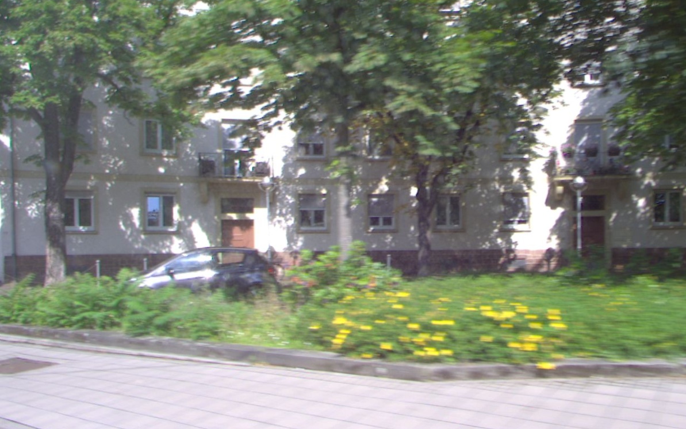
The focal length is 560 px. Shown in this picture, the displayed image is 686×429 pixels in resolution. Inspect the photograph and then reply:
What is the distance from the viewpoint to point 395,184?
25.1 m

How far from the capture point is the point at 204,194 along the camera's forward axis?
2375cm

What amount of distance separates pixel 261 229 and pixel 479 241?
954 centimetres

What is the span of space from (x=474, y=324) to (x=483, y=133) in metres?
20.2

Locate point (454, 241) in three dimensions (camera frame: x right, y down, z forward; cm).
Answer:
(501, 114, 2481)

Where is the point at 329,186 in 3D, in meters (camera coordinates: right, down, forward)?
(-0.53, -1.16, 25.02)

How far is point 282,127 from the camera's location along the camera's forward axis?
1058 centimetres

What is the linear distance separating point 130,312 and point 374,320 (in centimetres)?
477

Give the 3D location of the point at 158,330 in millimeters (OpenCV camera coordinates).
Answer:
(-2676, 1653, 8494)

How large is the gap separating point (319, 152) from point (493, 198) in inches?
314

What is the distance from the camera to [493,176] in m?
24.7

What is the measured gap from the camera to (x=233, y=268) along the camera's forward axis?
45.3 feet

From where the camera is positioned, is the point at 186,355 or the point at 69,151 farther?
the point at 69,151

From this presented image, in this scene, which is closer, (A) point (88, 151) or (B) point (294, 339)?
(B) point (294, 339)

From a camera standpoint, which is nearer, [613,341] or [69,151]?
[613,341]

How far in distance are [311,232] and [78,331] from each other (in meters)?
16.0

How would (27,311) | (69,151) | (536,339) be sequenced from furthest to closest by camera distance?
1. (69,151)
2. (27,311)
3. (536,339)

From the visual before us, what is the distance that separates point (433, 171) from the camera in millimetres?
21782

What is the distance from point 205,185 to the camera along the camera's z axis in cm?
2361

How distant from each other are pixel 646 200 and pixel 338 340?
2134 centimetres

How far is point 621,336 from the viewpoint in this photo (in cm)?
546

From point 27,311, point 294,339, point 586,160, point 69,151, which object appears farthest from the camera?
point 586,160

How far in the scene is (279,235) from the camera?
82.4 feet
